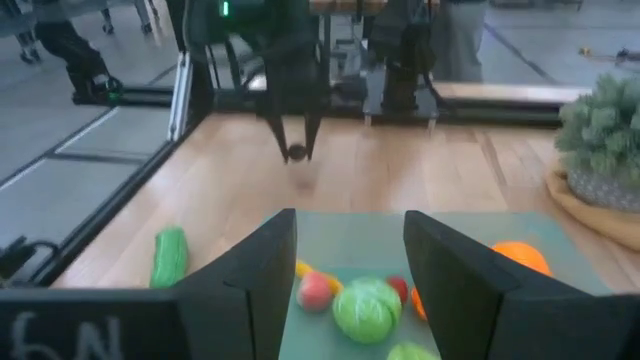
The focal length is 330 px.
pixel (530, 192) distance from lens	40.7 centimetres
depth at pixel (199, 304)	4.1 centimetres
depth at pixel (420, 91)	57.1 centimetres
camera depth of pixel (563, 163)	35.6 centimetres
